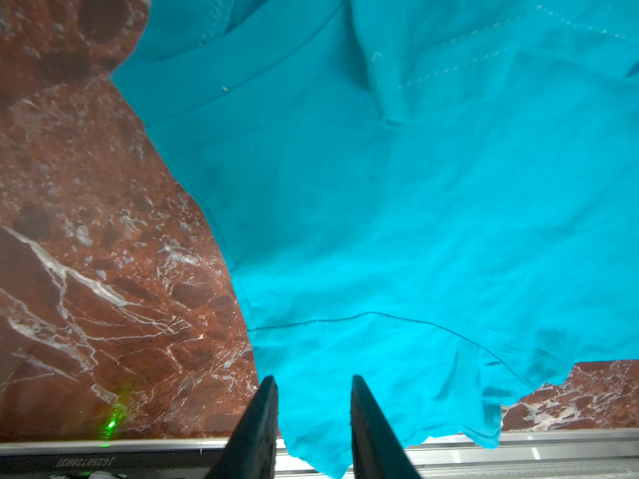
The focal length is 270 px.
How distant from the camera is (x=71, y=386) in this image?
0.152 metres

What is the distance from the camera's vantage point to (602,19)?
0.096 m

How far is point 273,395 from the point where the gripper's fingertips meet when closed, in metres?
0.014

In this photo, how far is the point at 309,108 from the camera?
0.101 m

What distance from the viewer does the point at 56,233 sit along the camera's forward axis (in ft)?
0.369

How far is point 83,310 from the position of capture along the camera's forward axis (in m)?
0.131

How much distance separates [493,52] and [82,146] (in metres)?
0.155

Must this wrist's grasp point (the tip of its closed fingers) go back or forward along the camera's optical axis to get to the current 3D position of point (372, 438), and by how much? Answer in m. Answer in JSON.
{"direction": "back", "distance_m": 0.028}

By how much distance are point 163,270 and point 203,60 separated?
0.285 ft

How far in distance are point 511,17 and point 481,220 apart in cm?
7.3

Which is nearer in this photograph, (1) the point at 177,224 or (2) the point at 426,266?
(1) the point at 177,224

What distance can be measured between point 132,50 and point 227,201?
5.6 centimetres

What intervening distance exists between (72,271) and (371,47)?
154 mm

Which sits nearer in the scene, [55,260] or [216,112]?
[216,112]

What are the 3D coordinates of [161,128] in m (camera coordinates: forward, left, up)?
(0.095, 0.057, 0.038)

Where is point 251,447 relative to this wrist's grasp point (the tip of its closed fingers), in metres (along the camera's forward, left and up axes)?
(-0.031, 0.013, 0.004)

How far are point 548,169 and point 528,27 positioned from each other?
55 mm

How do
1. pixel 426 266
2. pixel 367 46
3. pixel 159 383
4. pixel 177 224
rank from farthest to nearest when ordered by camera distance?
1. pixel 159 383
2. pixel 426 266
3. pixel 177 224
4. pixel 367 46

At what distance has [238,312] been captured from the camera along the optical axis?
142mm

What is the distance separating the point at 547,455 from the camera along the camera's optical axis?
0.247 m

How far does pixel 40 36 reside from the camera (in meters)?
0.084

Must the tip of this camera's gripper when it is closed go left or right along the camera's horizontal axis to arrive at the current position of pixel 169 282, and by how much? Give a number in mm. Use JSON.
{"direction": "left", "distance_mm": 70}

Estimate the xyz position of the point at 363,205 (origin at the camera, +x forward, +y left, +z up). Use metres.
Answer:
(0.121, -0.020, 0.014)

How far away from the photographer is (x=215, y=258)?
0.127 meters

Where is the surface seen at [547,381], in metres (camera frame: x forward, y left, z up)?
(0.164, -0.136, -0.079)

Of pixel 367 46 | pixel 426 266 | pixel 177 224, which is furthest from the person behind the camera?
pixel 426 266
